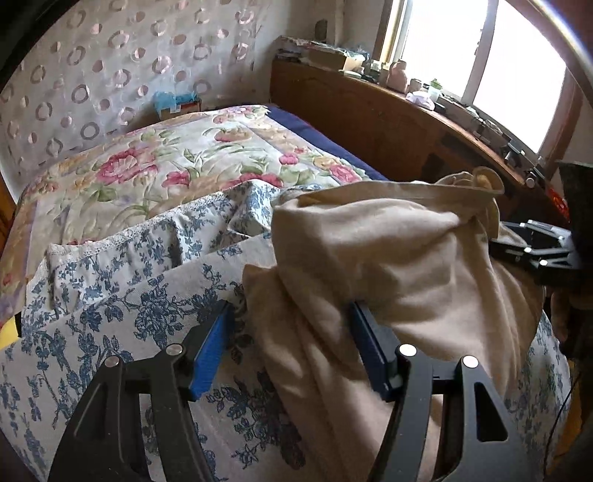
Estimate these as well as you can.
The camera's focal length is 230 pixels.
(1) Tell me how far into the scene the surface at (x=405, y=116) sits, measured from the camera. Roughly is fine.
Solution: 98 centimeters.
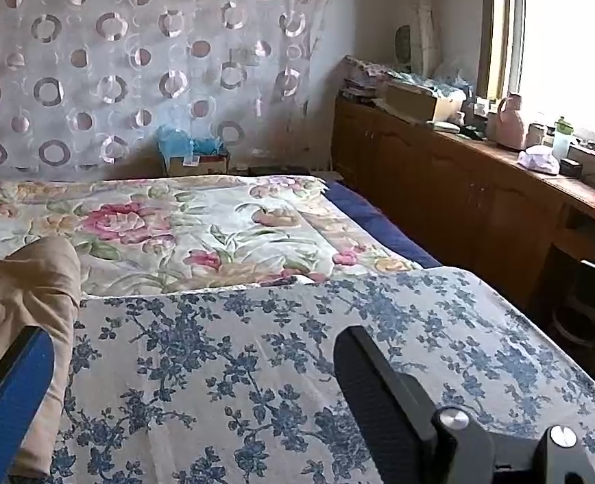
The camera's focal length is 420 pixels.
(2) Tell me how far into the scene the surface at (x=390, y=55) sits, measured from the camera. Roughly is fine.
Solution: 231 centimeters.
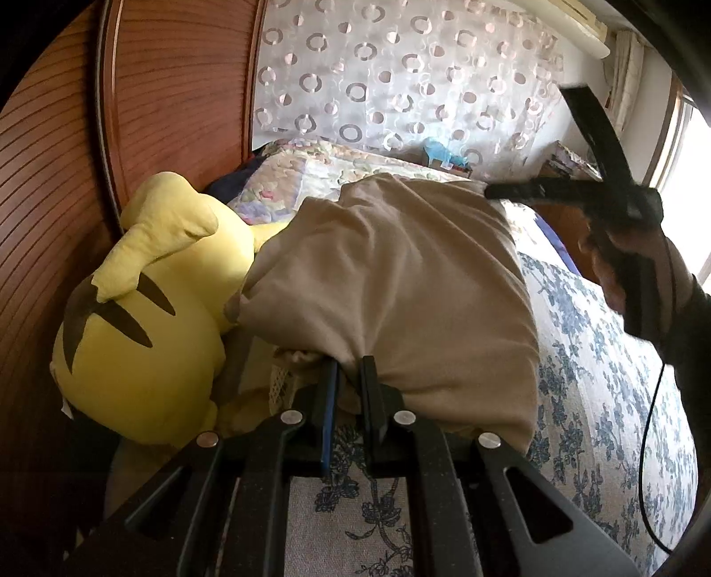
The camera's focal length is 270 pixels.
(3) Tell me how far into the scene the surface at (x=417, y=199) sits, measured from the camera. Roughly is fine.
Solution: 19 centimeters.
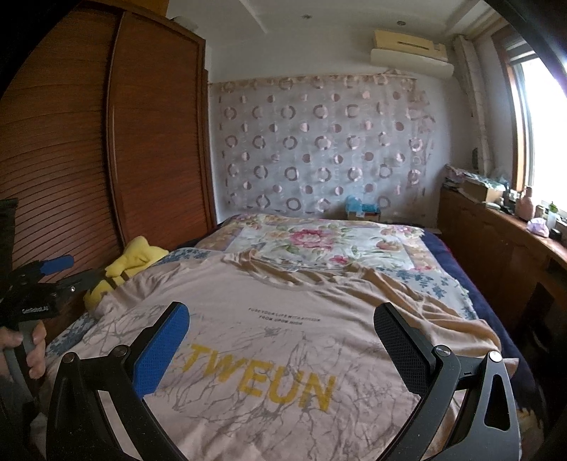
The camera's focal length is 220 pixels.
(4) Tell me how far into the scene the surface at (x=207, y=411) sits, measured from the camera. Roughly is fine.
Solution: 17 centimeters.
